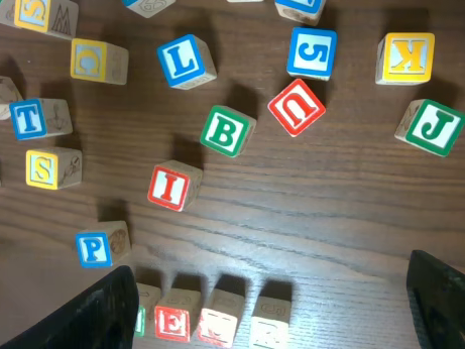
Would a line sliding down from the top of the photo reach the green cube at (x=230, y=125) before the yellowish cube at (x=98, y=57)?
no
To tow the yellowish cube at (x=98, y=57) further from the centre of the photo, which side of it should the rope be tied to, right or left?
left
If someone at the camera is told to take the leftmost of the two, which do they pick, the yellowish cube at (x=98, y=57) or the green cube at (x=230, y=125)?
the yellowish cube
